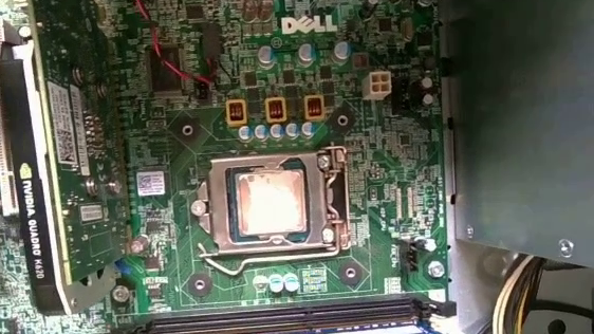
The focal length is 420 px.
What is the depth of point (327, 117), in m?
0.202
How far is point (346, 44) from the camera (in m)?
0.192
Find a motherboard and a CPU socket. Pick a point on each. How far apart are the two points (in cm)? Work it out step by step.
Motherboard: pixel (179, 148), depth ~ 20.1 cm
CPU socket: pixel (261, 203), depth ~ 20.0 cm
Gap in the image plane ~ 4.8 cm
Depth gap = 20.1 - 20.0 = 0.1 cm
Distance = sqrt(gap in the image plane**2 + depth gap**2) = sqrt(4.8**2 + 0.1**2) = 4.8 cm
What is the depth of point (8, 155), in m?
0.186
